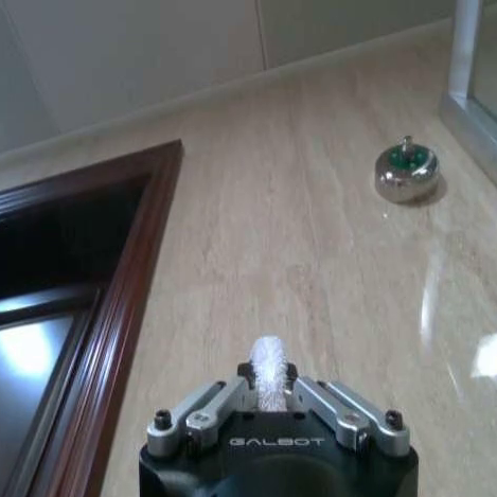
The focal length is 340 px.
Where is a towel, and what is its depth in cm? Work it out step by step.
Pixel: (268, 360)
Edge pixels: (254, 373), (286, 373)
Apparent span = 286 - 254 = 32 px
Physical span ≈ 1.8 cm
Depth = focal length · physical span / apparent span = 340 · 1.8 / 32 = 19.1 cm
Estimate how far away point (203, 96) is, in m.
0.939
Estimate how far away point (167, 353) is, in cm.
43.4
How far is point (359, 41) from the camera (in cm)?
87.7
